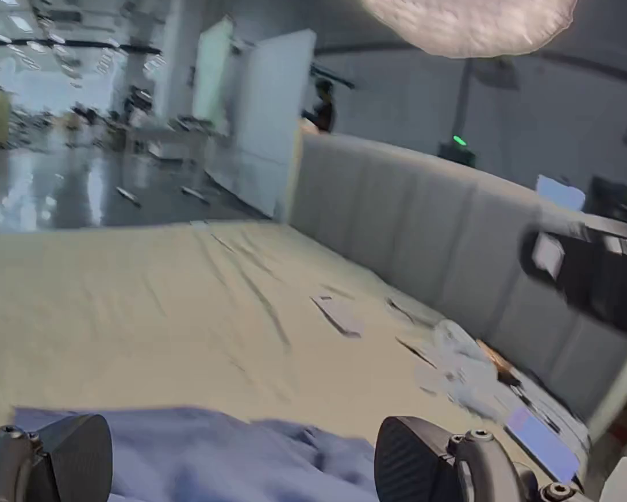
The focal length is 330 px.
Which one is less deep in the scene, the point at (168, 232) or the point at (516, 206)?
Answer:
the point at (516, 206)
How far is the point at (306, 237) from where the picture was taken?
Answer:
about 1131 millimeters
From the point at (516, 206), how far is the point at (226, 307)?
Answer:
about 644 millimeters
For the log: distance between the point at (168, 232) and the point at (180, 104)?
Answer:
about 5150 millimeters
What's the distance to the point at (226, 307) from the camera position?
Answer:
about 588 millimeters
